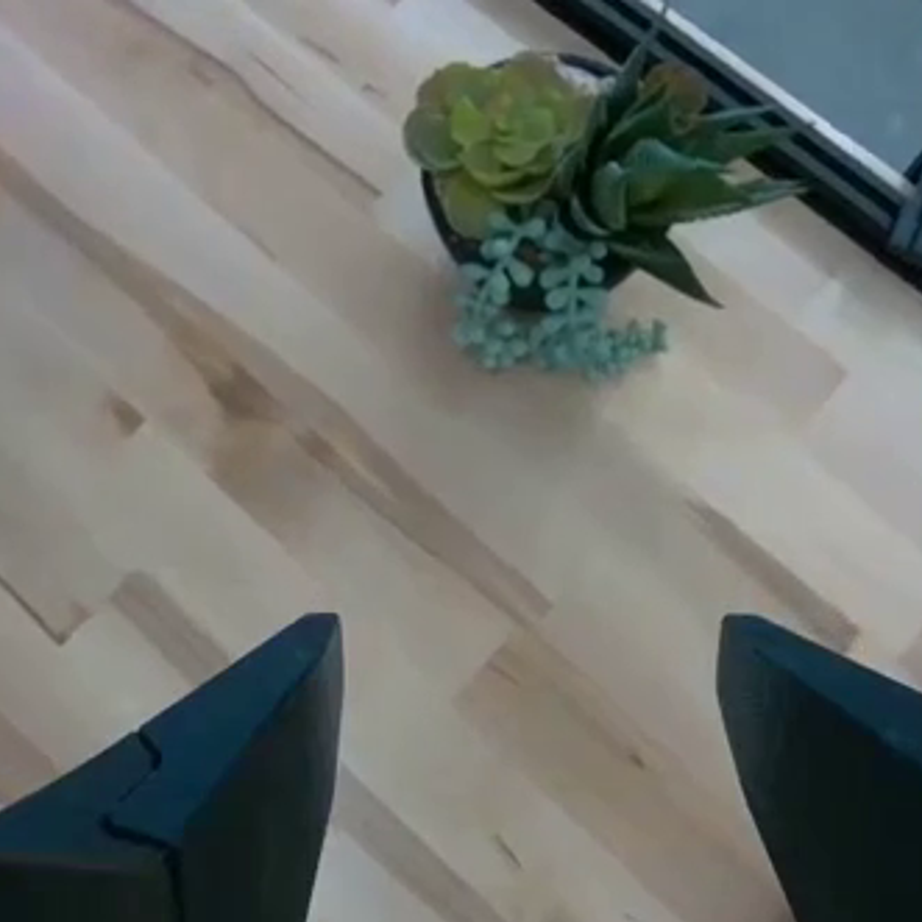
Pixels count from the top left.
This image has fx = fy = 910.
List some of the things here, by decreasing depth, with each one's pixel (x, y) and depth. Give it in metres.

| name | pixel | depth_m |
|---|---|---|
| green succulent plant | [572, 332] | 0.346 |
| green succulent plant | [491, 140] | 0.330 |
| green succulent plant | [653, 157] | 0.295 |

